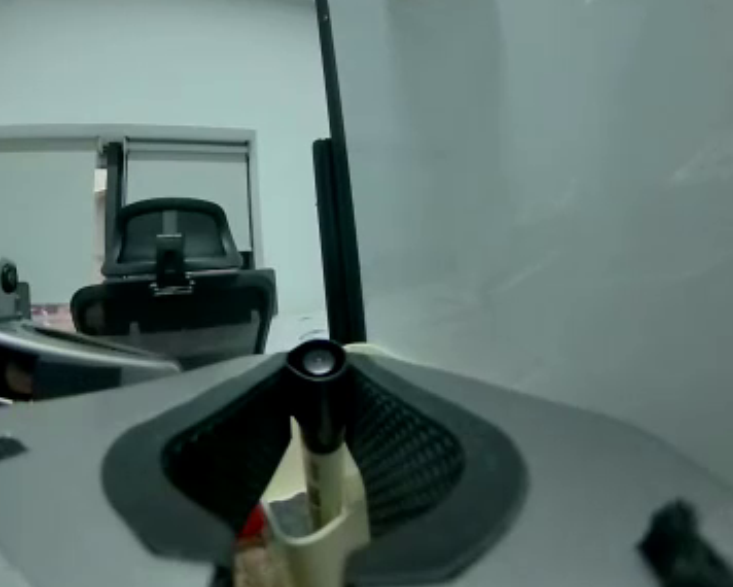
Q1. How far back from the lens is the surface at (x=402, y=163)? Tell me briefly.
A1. Approximately 172 mm.

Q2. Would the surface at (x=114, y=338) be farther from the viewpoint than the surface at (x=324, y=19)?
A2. Yes.

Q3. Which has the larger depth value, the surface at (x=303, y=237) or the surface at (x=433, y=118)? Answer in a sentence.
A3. It's the surface at (x=303, y=237).

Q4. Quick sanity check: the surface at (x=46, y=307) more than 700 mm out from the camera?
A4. Yes.

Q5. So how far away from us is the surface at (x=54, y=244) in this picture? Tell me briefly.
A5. Close to 1185 mm.

